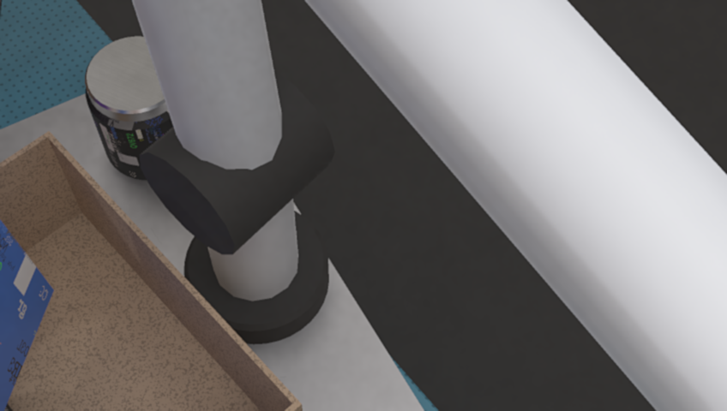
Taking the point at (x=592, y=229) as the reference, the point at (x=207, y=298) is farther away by 49.3 centimetres.
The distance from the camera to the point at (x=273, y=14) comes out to 180.8 centimetres.
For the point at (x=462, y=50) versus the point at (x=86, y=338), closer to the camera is the point at (x=462, y=50).
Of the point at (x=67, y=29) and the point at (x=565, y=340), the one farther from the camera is the point at (x=565, y=340).
